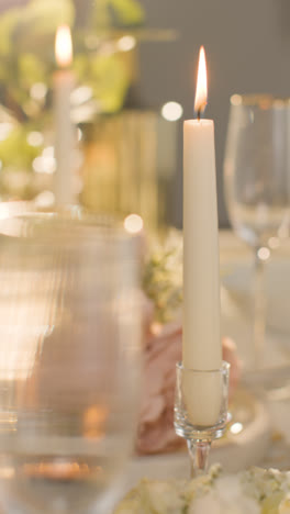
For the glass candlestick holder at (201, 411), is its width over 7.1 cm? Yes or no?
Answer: No.
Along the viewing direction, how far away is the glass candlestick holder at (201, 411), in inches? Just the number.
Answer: 25.2
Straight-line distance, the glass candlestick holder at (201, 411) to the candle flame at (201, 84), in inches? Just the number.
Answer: 8.2
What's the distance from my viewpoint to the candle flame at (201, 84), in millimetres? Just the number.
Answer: 677
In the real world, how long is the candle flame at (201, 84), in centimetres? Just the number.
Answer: 4.5
